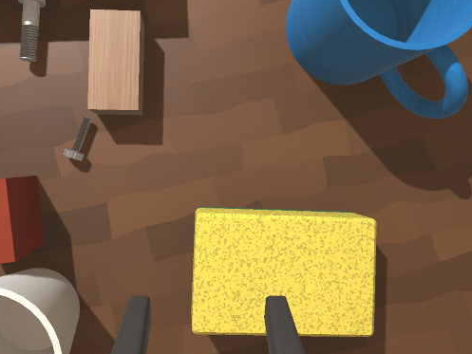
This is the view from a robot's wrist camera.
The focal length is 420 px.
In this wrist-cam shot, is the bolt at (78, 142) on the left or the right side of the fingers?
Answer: left
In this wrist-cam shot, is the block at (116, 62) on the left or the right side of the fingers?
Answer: left
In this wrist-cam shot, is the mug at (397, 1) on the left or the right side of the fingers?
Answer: right
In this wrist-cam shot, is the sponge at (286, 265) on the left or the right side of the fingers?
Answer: right
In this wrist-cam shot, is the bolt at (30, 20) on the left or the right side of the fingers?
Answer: left
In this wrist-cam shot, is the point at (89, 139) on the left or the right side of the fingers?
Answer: left
